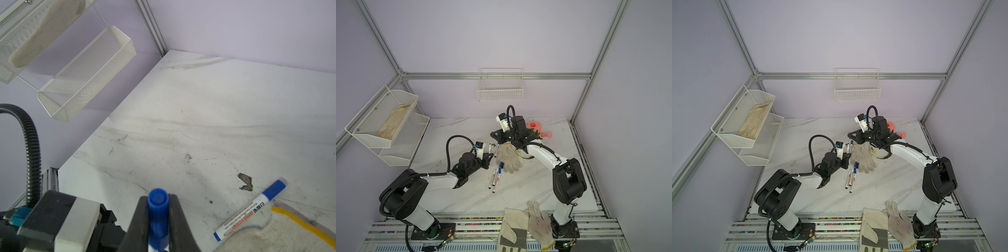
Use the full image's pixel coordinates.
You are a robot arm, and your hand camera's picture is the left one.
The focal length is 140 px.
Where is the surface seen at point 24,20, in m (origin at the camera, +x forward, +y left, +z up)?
(0.273, 0.307, 0.211)

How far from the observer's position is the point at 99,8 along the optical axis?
0.46m

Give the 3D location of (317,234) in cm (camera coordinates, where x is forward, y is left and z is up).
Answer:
(20.4, -19.3, -13.3)

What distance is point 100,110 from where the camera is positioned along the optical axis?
0.61 meters

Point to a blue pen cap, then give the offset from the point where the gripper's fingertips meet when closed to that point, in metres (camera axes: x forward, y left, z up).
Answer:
(158, 209), offset (-0.020, -0.003, 0.007)

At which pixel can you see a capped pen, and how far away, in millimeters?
(250, 210), 242 millimeters

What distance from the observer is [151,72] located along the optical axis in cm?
62.6

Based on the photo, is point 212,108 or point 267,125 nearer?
point 267,125

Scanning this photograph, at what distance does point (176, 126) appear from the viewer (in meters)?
0.41

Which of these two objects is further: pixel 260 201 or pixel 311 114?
pixel 311 114

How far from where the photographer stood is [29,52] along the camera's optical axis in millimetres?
315

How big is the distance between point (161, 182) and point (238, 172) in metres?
0.17

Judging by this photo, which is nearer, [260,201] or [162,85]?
[260,201]

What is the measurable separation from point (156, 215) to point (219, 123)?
313mm

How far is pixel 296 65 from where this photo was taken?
1.115 feet

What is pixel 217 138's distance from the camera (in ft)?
1.11

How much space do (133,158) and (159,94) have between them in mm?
231

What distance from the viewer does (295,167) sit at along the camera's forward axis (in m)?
0.26

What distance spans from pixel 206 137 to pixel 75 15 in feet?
1.47
